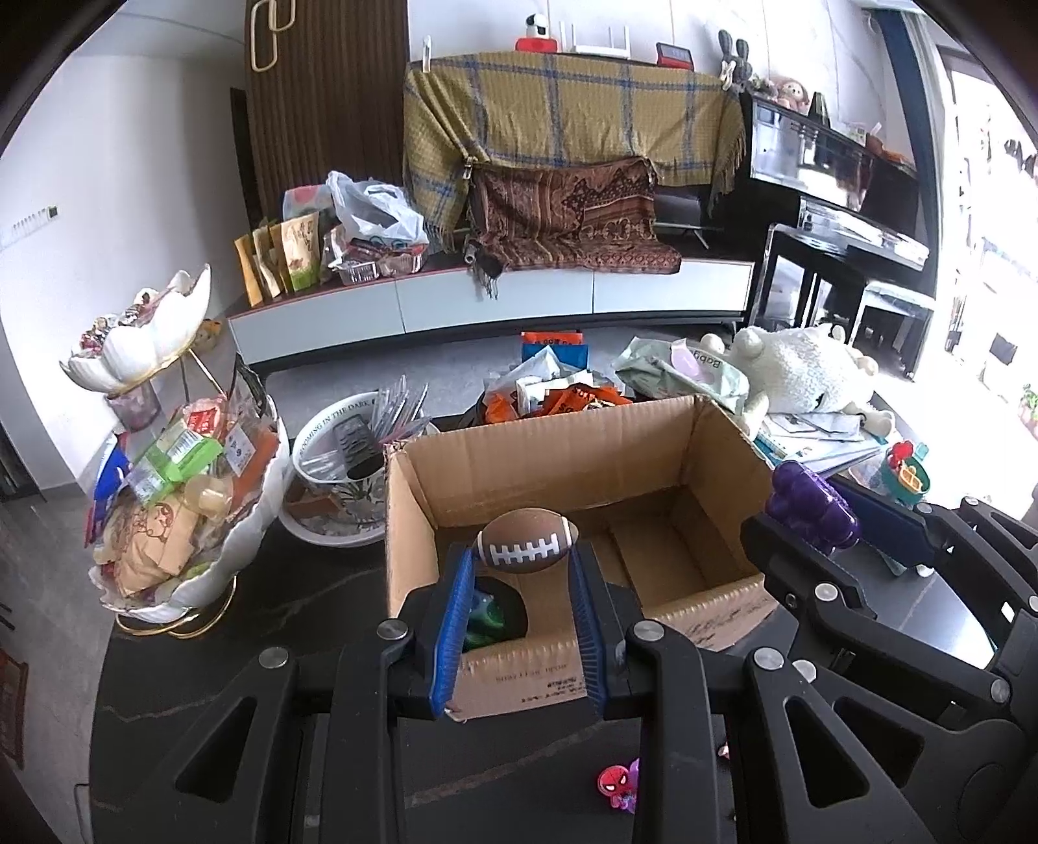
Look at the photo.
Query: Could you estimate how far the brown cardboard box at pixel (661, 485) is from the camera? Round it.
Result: 0.30 metres.
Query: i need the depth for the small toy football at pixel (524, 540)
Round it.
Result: 0.11 metres.
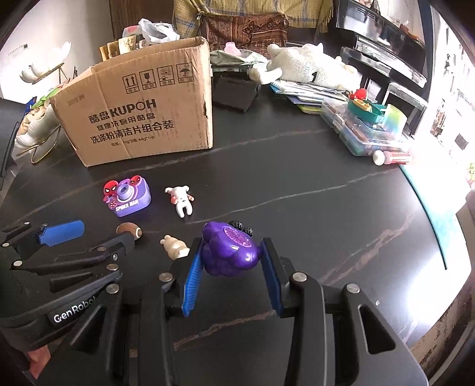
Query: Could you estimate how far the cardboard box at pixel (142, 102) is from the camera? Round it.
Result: 0.18 metres.
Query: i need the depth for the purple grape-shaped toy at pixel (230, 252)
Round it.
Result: 0.09 metres.
